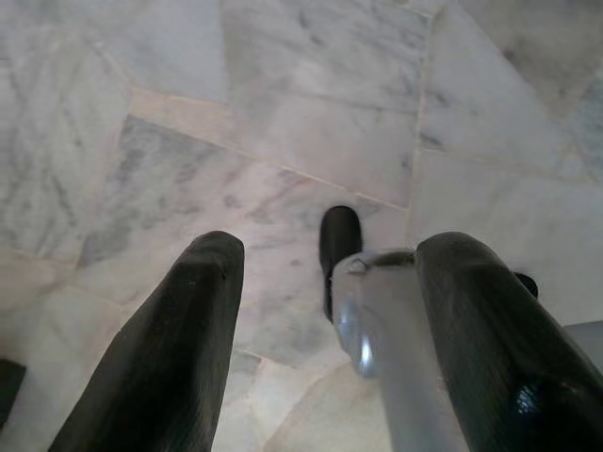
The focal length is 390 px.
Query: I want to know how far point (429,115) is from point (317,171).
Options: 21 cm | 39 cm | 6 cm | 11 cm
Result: 21 cm
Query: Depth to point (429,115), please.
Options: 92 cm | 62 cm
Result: 62 cm
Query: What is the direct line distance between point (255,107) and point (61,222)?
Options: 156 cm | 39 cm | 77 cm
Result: 39 cm
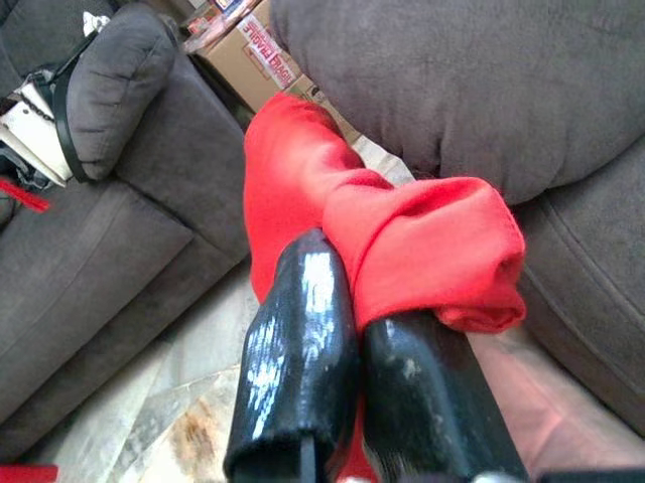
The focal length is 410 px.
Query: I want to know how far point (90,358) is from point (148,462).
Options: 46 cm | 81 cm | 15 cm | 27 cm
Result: 27 cm
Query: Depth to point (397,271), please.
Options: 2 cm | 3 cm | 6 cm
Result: 6 cm
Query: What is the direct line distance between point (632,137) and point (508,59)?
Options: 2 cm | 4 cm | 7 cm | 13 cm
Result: 7 cm
